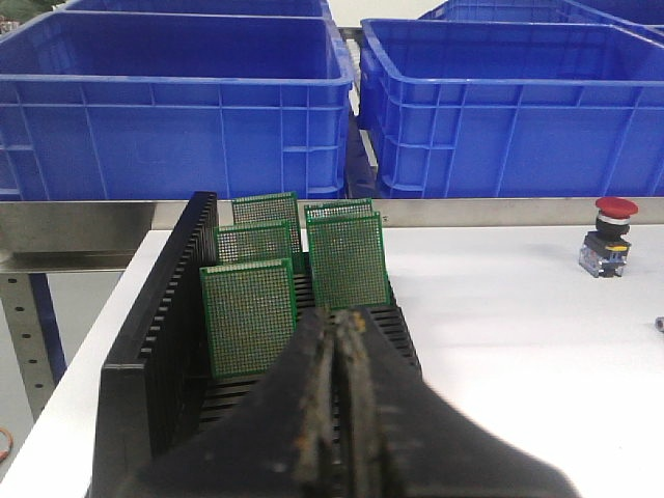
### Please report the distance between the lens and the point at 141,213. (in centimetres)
60 centimetres or so.

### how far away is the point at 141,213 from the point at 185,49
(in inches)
13 inches

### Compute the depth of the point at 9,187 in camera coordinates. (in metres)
The camera is 0.58 metres from the point at 9,187.

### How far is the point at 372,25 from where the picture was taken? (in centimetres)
81 centimetres from the camera.

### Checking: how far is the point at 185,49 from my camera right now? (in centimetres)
80 centimetres.

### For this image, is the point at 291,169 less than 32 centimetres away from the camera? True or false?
False

